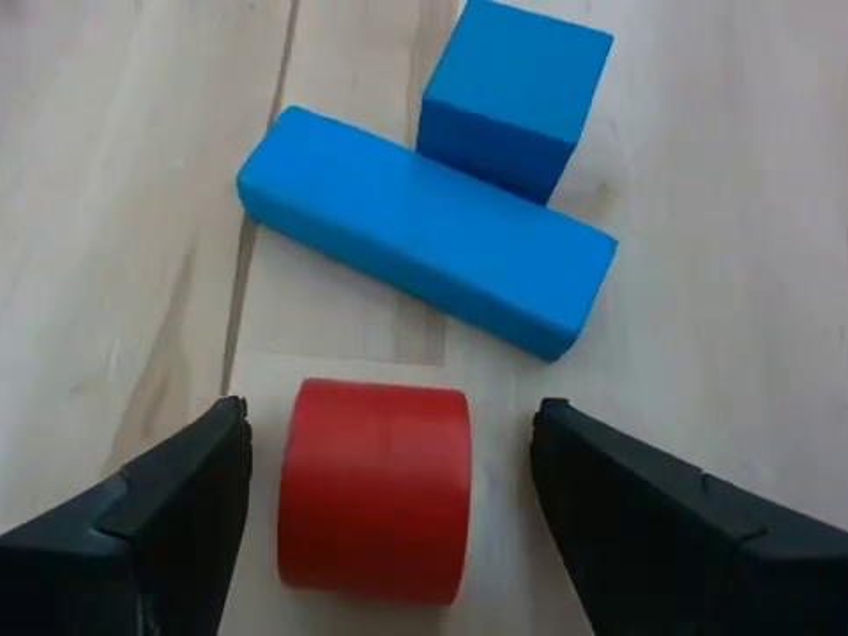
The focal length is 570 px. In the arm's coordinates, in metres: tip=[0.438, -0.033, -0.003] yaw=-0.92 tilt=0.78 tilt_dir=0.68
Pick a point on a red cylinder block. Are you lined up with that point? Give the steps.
Red cylinder block: pixel (373, 486)
Spot straight below the gripper: (395, 423)
Error right in the image: about -0.005 m
Error up in the image: about -0.014 m
Image right, in the arm's axes = (cos(yaw), sin(yaw)) = (cos(-0.92), sin(-0.92)) = (0.606, -0.796)
Image up, in the arm's axes = (-sin(yaw), cos(yaw)) = (0.796, 0.606)
Move = error right * image right + error up * image up = -0.005 * (0.606, -0.796) + (-0.014) * (0.796, 0.606) = (-0.014, -0.005) m
Goal = tip + move = (0.438, -0.033) + (-0.014, -0.005) = (0.424, -0.038) m
Distance to move = sqrt((-0.014)^2 + (-0.005)^2) = 0.015 m
Lined up (within 0.02 m)? 0.015 < 0.02, so yes
